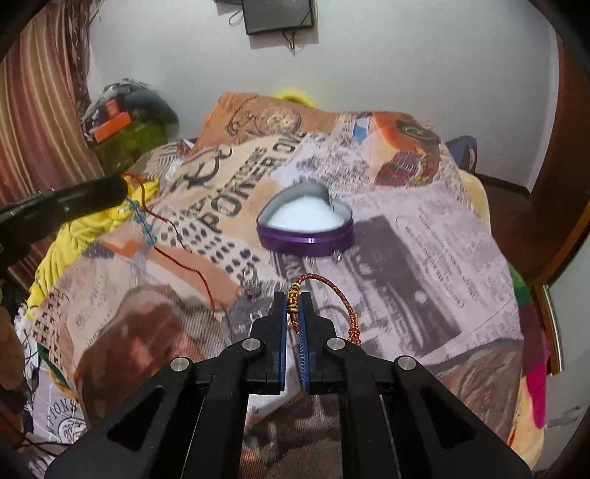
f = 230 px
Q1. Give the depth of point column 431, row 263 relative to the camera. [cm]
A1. About 20.0 centimeters.

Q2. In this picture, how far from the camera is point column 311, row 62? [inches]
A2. Roughly 40.3 inches.

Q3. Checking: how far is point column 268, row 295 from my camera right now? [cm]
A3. About 20.2 centimeters.

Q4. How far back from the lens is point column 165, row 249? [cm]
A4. It's 21.8 centimeters away.

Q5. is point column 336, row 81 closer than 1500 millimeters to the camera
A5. yes

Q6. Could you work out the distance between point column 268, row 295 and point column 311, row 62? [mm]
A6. Roughly 1389 millimeters in a straight line.

